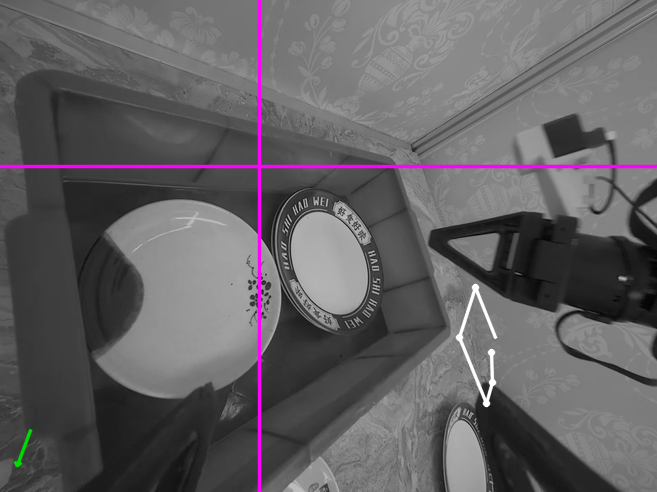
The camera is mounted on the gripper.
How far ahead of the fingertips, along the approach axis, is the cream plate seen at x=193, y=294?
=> approx. 132mm
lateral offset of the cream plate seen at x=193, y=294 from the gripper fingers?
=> left by 128mm
